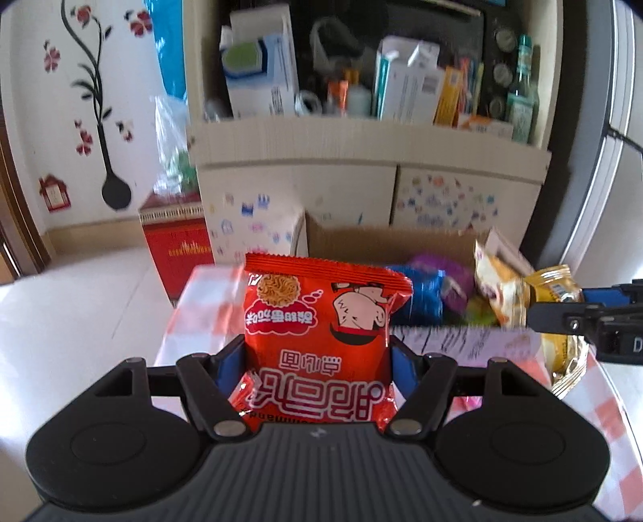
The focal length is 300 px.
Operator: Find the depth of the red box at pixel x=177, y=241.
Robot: Roughly 61.6 centimetres.
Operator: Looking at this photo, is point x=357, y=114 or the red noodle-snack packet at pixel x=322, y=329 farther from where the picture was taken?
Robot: Point x=357, y=114, it's more distant.
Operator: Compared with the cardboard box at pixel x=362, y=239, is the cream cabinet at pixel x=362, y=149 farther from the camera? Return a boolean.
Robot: False
